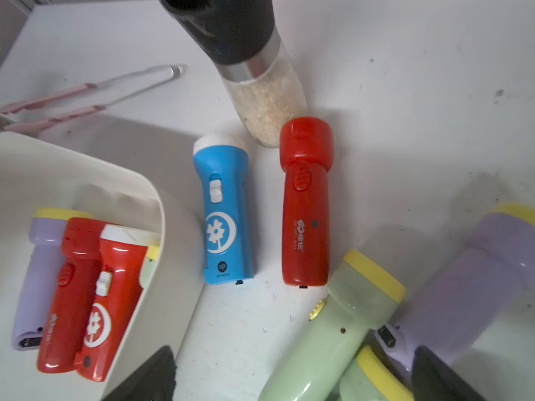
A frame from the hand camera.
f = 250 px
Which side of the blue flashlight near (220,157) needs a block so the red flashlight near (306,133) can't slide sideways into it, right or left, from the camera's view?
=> Right.
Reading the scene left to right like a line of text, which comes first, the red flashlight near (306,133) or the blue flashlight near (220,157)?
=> The blue flashlight.
